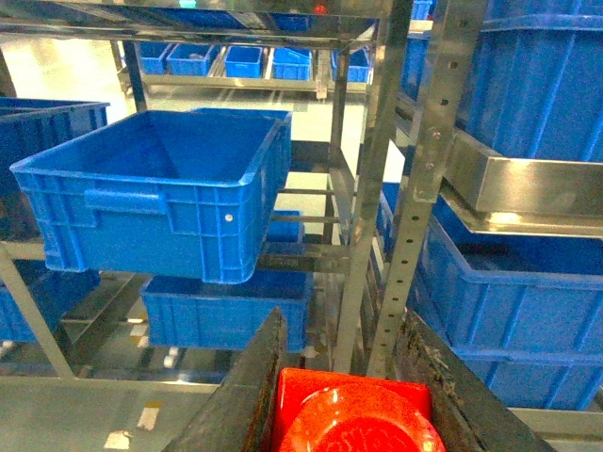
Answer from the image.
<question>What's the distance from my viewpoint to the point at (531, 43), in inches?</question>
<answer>16.5</answer>
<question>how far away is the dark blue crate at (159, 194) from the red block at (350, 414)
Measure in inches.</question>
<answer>18.7</answer>
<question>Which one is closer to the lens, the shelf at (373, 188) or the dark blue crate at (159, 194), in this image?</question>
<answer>dark blue crate</answer>
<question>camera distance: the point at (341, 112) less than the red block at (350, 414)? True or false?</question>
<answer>False</answer>
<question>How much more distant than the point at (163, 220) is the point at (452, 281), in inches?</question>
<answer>8.0</answer>
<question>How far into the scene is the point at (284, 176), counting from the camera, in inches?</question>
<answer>37.3</answer>
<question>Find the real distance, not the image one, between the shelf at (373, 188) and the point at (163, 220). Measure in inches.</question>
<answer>12.5</answer>
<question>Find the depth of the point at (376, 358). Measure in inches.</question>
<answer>35.2</answer>
